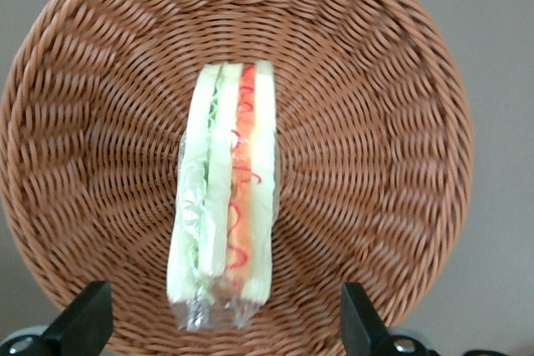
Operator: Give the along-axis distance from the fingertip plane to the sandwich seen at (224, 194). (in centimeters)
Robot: 2.7 cm
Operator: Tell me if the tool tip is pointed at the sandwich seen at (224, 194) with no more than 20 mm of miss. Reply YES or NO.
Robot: NO
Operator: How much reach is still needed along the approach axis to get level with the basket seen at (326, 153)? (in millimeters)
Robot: 122 mm
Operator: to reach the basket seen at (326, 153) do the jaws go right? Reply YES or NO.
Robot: YES
